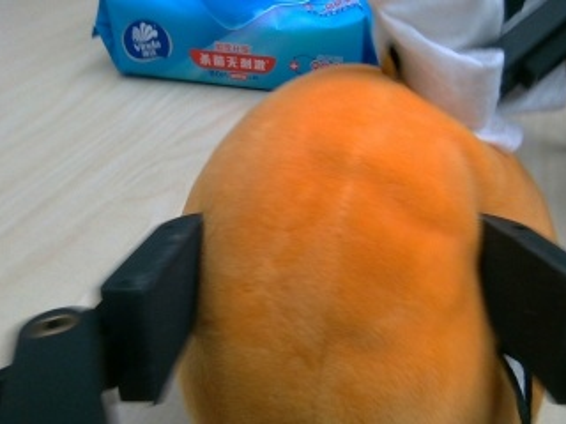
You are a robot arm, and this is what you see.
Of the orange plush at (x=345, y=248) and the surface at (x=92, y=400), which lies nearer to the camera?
surface at (x=92, y=400)
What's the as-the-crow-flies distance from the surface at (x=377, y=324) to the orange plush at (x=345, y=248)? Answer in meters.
0.015
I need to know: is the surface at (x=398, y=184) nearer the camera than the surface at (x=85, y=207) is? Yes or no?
Yes
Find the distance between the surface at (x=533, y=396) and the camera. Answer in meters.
0.077
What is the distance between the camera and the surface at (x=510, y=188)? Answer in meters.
0.091
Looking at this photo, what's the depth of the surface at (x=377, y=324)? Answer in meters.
0.071
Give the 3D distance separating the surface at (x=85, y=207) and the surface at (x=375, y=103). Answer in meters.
0.171
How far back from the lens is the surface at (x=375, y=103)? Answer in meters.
0.095
